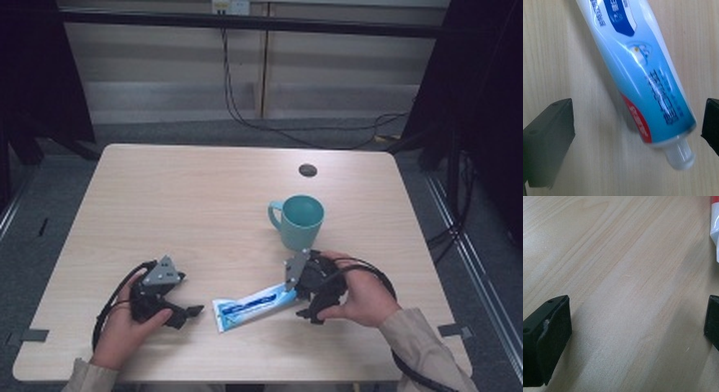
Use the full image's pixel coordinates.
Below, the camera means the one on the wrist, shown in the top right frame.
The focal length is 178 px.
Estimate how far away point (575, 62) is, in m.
0.125
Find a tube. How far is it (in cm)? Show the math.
Pixel: (641, 77)
Edges: (619, 90), (673, 65)
Span in the image = √((673 − 619)² + (90 − 65)²) = 60 px
Physical span ≈ 3.5 cm
Distance = focal length × physical span / span in the image = 178 × 3.5 / 60 = 10.4 cm
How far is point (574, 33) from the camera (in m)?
0.125
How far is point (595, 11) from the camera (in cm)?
9.9
